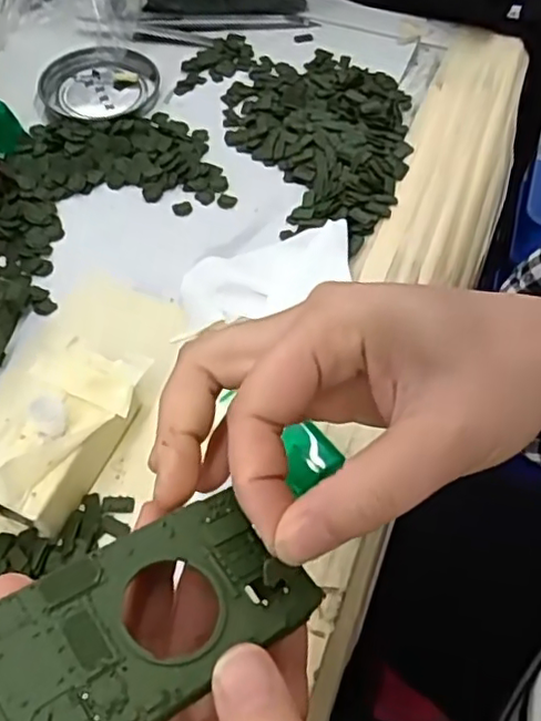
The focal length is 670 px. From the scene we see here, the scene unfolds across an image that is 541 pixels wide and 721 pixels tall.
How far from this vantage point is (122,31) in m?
0.499

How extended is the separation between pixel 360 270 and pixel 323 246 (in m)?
0.026

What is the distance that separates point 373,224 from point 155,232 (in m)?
0.128

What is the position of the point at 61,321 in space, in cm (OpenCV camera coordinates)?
(-11.1, -2.1, 36.2)

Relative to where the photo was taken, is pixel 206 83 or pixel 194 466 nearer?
pixel 194 466

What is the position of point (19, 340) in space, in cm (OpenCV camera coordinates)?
(-13.1, -1.0, 35.5)

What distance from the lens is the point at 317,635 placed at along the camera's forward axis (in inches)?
10.74

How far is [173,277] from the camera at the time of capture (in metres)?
0.379

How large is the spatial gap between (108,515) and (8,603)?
0.134 meters

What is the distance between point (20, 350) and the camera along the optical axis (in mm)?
349

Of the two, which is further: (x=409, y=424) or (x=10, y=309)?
(x=10, y=309)

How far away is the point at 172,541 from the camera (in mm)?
191

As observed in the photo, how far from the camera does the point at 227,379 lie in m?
0.212

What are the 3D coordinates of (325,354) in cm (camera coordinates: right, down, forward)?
(1.6, -0.2, 19.1)

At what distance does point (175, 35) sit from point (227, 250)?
0.218m

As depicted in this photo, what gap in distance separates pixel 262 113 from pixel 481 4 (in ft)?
0.655

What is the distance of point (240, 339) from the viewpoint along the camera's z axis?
21.5 centimetres

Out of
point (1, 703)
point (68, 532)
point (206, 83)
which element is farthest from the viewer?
point (206, 83)

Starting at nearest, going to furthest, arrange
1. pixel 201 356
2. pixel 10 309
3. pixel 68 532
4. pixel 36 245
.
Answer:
pixel 201 356, pixel 68 532, pixel 10 309, pixel 36 245

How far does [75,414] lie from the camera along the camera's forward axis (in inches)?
11.52

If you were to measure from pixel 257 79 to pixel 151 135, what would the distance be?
9.8 centimetres

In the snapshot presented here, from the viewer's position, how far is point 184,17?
0.509 meters

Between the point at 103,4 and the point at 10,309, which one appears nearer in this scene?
the point at 10,309
